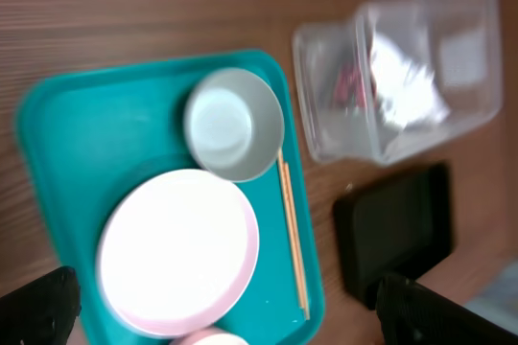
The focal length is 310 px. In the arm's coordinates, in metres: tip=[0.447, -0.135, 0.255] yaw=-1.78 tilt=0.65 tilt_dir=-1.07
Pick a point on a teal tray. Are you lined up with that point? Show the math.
Teal tray: at (100, 121)
Spot straight below the gripper: (102, 195)
Gap right in the picture ≈ -0.002 m
Gap up in the picture ≈ 0.074 m
Picture right, in the arm's axes = (cos(yaw), sin(yaw)) = (cos(-1.78), sin(-1.78)) = (-0.208, -0.978)
Picture up, in the arm's axes = (-sin(yaw), cos(yaw)) = (0.978, -0.208)
Move = gap right * picture right + gap up * picture up = -0.002 * (-0.208, -0.978) + 0.074 * (0.978, -0.208) = (0.073, -0.013) m
Goal = tip + move = (0.447, -0.135) + (0.073, -0.013) = (0.520, -0.148) m
Distance to move = sqrt(0.073^2 + (-0.013)^2) = 0.074 m
Lined up (within 0.02 m)? 0.074 >= 0.02, so no
